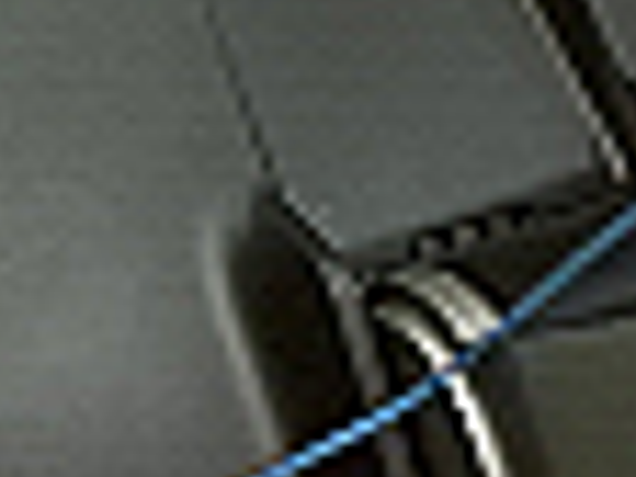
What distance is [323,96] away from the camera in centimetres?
48.8

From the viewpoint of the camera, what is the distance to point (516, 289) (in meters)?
0.38

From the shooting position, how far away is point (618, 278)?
0.36m

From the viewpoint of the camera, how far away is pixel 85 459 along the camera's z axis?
391 millimetres

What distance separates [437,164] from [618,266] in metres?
0.15

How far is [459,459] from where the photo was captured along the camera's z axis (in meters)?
0.37

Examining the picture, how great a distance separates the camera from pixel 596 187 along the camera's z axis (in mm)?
523

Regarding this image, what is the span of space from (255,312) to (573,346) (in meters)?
0.13

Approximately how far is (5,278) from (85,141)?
66 mm

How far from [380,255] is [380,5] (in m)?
0.13

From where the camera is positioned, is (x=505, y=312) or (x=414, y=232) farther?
(x=414, y=232)

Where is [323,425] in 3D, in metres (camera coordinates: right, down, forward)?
(0.001, 0.071, 0.403)

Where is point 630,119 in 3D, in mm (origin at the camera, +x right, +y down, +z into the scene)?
(151, -60, 524)

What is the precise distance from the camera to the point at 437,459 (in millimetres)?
373

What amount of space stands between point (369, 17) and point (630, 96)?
5.24 inches

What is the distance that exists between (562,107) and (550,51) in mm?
32

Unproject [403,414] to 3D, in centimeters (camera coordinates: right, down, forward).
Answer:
(2.9, 6.1, 37.6)

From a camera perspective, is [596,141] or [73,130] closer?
[73,130]

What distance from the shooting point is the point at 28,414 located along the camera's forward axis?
39.0 centimetres

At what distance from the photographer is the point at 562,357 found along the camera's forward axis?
335 millimetres
